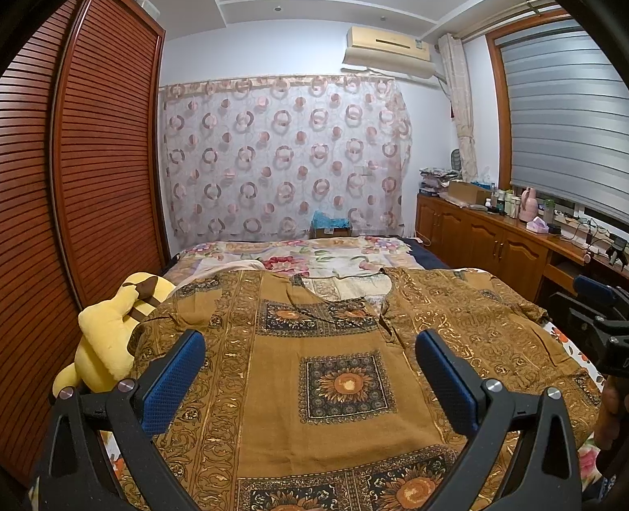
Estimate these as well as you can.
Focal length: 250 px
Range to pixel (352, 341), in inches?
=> 12.0 inches
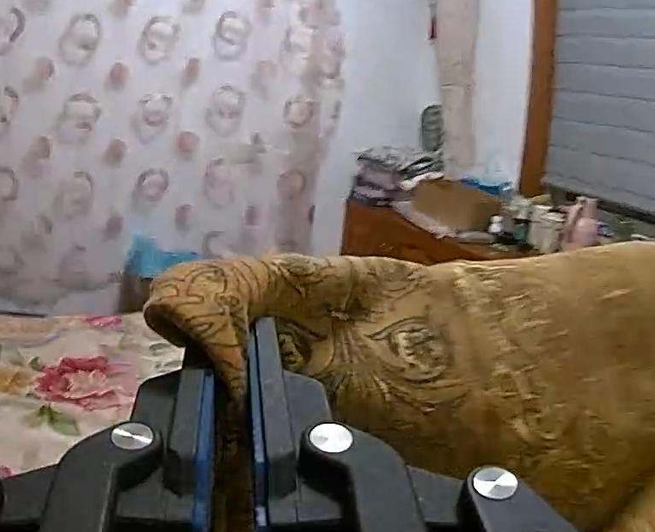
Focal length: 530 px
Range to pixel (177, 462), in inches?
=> 3.1 inches
